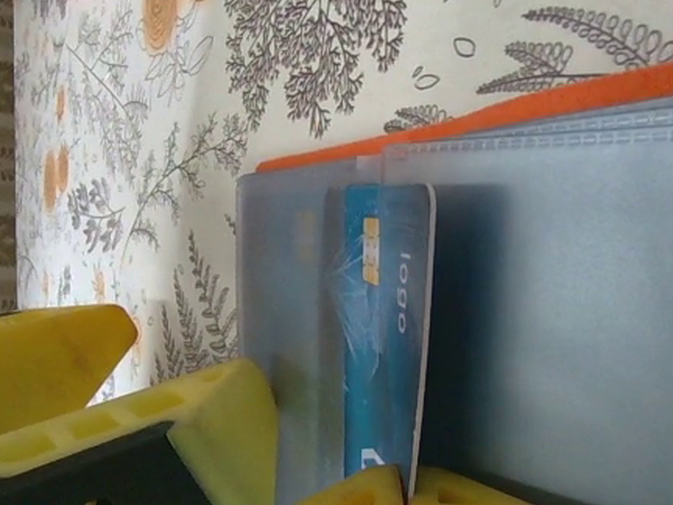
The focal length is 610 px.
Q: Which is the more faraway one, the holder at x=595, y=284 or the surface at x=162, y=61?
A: The surface at x=162, y=61
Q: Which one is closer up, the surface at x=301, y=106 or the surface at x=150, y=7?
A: The surface at x=301, y=106
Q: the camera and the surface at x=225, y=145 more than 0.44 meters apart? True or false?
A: False
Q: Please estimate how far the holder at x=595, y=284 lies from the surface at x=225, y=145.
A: 0.134 meters
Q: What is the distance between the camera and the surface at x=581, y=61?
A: 0.084 meters
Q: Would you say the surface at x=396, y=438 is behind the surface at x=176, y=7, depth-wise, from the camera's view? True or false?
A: False
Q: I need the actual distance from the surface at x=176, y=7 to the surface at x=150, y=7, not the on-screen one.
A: 0.028 meters
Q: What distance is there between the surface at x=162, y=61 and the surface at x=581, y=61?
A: 0.180 meters
